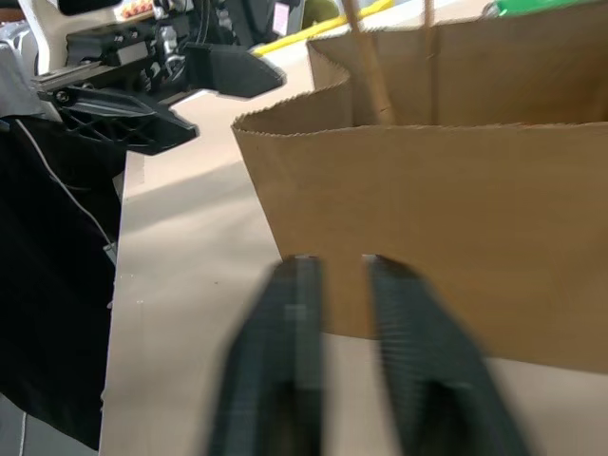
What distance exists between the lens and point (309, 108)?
149 millimetres

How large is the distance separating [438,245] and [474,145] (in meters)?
0.038

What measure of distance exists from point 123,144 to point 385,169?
13.8 cm

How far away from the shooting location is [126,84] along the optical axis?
0.198 meters

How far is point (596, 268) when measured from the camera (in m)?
0.117

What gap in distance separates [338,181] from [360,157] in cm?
1.3

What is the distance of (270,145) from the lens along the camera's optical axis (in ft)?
0.420

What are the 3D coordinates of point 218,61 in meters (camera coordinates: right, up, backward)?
(-0.046, 0.096, -0.213)

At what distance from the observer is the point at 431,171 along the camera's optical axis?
11.3 cm

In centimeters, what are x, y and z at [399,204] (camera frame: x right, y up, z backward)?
(3.3, 0.8, -12.4)

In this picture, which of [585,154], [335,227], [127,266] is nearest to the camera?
[585,154]

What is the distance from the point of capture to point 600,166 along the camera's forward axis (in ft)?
0.322

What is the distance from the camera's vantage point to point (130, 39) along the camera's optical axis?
7.61 inches

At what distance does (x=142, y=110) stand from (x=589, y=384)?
0.232m

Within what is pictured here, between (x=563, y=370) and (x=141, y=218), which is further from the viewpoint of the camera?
(x=141, y=218)

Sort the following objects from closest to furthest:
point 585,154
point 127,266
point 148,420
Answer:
point 585,154 < point 148,420 < point 127,266

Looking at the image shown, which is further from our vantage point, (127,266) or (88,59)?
(127,266)

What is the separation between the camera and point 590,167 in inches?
3.91

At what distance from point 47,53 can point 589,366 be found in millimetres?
284

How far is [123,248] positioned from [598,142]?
1.088ft

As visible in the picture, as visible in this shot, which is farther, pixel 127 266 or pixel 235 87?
pixel 127 266

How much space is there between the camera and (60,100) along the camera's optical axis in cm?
17.9

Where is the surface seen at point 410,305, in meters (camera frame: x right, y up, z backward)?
(0.021, -0.014, -0.071)
